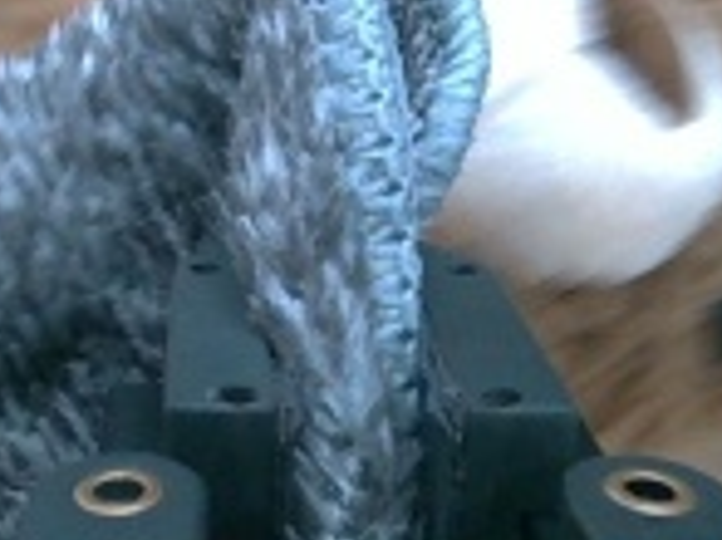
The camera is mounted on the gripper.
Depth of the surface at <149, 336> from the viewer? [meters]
0.157
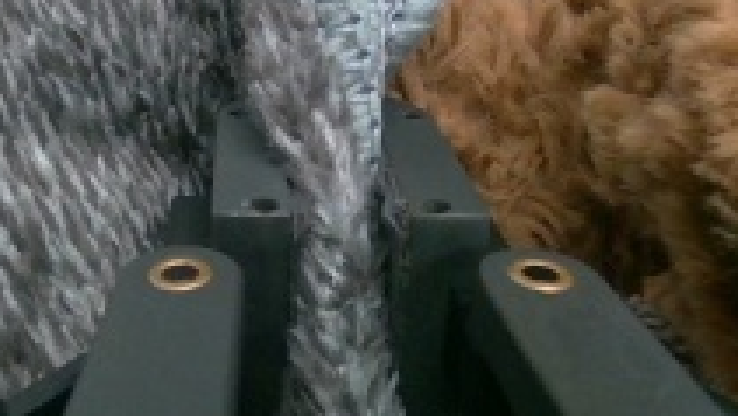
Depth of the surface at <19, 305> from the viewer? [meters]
0.123
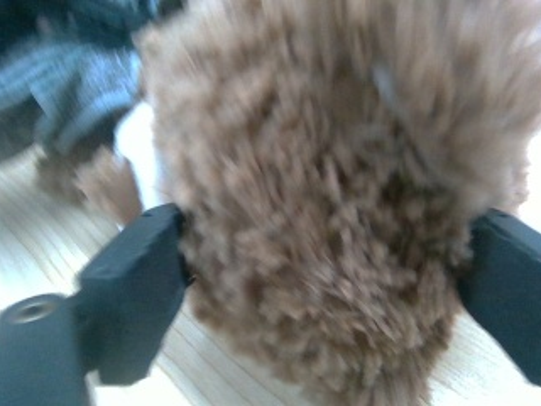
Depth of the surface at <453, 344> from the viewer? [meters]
0.140
